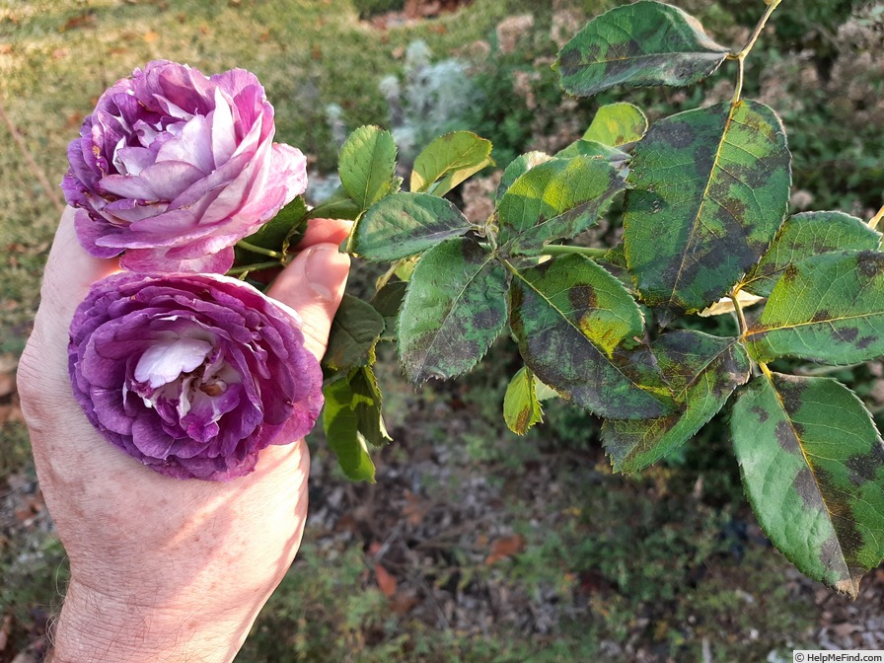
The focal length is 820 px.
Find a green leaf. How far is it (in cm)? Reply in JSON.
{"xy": [704, 201], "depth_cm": 24.1}
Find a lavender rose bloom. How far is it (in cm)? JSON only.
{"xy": [192, 372], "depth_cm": 28.2}
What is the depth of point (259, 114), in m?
0.27
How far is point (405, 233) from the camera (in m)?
0.26
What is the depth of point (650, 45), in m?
0.26
